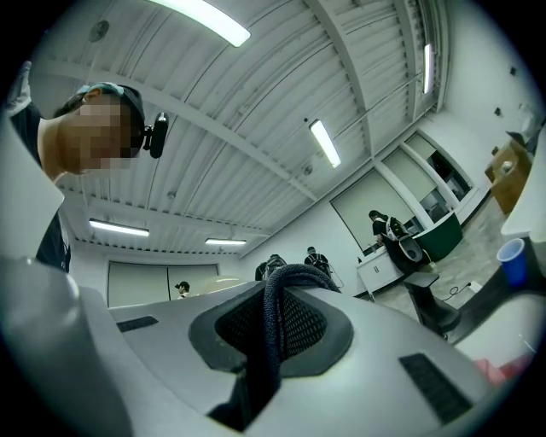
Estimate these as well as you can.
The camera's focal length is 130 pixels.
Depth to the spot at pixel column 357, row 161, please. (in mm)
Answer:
Somewhere near 2969 mm.
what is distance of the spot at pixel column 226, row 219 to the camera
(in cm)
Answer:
Looks like 312 cm.
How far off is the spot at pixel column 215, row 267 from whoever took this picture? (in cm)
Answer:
I'd estimate 448 cm.
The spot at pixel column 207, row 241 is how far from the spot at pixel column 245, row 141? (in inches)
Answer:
Around 93 in.
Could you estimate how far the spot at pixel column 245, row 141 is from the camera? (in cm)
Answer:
Approximately 165 cm.
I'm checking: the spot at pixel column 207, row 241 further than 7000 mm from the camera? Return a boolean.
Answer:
False
